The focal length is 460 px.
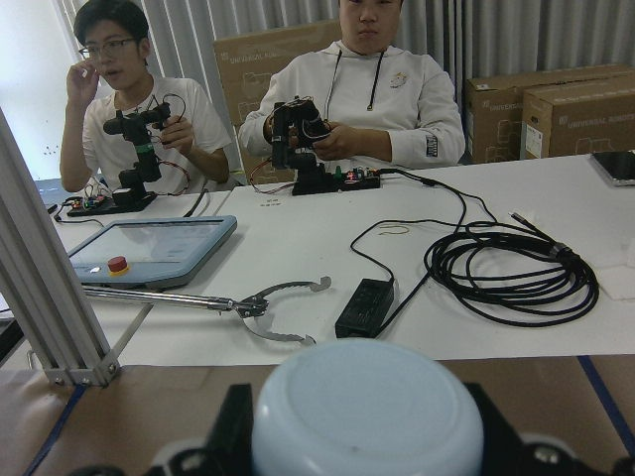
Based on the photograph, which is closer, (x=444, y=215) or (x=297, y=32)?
(x=444, y=215)

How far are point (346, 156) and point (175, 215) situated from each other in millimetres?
448

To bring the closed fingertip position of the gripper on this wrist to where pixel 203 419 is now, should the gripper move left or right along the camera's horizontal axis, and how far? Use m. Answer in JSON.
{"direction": "left", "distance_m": 0.117}

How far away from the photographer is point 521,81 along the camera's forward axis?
2675mm

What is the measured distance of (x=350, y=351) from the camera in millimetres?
135

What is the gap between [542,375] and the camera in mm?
398

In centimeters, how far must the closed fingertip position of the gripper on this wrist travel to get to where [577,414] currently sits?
28.9

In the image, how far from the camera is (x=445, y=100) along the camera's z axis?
1.310m

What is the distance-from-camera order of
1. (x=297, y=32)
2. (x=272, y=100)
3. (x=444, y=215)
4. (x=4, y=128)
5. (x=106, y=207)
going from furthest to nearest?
1. (x=297, y=32)
2. (x=272, y=100)
3. (x=106, y=207)
4. (x=444, y=215)
5. (x=4, y=128)

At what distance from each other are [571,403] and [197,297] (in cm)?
48.1

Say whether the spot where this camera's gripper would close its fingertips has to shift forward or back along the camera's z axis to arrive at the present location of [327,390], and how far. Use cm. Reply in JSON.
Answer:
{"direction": "back", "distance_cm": 3.9}

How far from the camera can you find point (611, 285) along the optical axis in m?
0.602

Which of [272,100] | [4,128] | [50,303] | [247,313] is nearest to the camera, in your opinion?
[4,128]

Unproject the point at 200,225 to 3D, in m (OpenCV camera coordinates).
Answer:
(-0.233, -0.018, 0.877)

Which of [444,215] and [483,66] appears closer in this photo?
[444,215]

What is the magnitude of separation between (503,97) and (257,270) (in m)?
2.300

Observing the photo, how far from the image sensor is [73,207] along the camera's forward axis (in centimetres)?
111.2

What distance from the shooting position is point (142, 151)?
1.038m

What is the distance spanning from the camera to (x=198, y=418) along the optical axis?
411mm

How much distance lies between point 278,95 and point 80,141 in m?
0.562

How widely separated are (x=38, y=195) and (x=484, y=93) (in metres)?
2.604

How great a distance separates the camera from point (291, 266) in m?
0.759

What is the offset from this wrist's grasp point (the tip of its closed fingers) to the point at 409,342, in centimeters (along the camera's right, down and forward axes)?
(9.5, 7.3, 40.6)

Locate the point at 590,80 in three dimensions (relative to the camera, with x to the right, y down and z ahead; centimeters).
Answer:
(145.9, -84.2, 248.8)

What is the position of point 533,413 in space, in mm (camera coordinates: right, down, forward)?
(169, 143, 368)

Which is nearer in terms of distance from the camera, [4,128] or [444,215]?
[4,128]

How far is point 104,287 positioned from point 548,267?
0.686 metres
